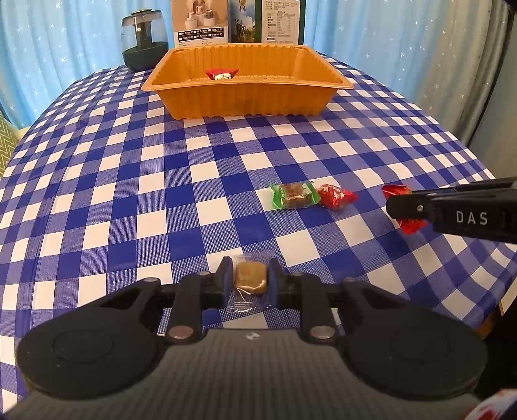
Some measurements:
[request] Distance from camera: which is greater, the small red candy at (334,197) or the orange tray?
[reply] The orange tray.
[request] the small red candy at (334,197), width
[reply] 0.020 metres.
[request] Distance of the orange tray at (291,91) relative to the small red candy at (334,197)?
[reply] 0.164 metres.
